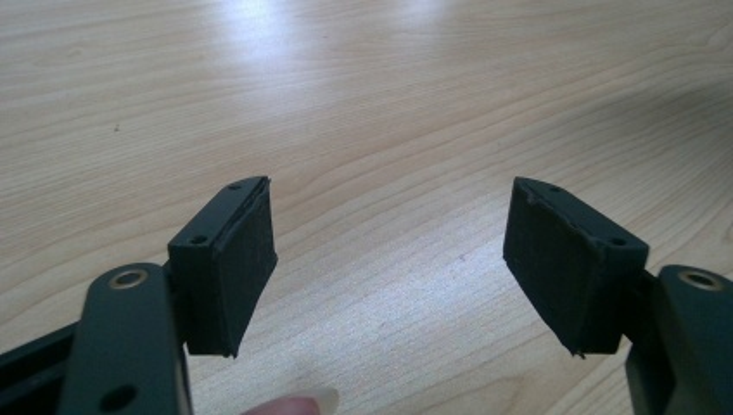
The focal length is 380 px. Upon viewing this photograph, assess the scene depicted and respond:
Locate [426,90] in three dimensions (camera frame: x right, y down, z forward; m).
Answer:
(0.040, -0.078, 0.249)

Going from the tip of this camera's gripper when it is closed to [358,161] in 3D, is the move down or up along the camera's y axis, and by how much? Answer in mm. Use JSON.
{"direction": "up", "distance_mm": 21}

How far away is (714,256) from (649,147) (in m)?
0.075

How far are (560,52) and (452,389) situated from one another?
0.266m

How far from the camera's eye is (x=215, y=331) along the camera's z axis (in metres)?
0.072

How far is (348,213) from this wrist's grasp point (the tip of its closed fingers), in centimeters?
8.0

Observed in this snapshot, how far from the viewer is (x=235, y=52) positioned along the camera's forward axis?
26.4 centimetres

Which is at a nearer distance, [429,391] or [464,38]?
[429,391]

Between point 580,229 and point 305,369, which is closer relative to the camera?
point 580,229

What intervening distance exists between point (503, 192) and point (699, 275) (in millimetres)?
135

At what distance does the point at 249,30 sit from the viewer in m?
0.282

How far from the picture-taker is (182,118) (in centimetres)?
22.1

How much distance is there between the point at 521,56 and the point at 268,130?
197 mm

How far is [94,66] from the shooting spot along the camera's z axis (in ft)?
0.807

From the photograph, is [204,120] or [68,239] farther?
[204,120]

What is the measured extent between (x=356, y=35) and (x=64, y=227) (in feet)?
0.735

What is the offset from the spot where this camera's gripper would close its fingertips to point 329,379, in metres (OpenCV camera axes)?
(-0.019, 0.069, 0.033)

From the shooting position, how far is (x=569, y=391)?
0.142m

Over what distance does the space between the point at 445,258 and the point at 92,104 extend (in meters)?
0.225

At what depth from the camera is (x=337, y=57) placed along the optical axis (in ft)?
0.875

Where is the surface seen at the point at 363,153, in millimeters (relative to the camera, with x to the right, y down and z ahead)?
(-2, -31, 212)

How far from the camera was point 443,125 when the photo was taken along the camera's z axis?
229mm

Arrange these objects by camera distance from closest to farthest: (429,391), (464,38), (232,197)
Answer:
(232,197) → (429,391) → (464,38)

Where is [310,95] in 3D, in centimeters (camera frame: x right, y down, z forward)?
(-3.6, -7.1, 24.0)

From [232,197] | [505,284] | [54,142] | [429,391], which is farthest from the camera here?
[54,142]

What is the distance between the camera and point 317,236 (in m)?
0.178

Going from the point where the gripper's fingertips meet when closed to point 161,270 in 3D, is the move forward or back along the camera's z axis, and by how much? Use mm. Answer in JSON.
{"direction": "back", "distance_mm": 39}
